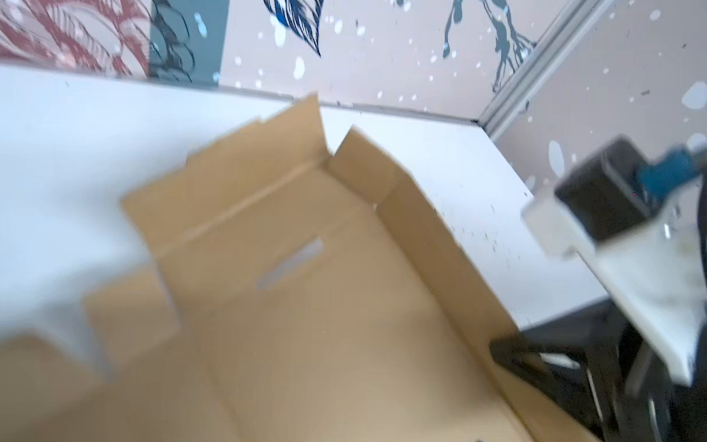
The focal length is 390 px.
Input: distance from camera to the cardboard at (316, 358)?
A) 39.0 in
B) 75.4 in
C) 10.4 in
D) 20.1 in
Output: C) 10.4 in
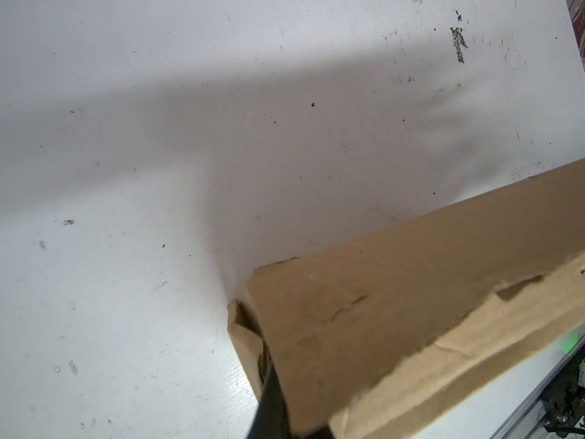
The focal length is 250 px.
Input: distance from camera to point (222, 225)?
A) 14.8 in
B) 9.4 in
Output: B) 9.4 in
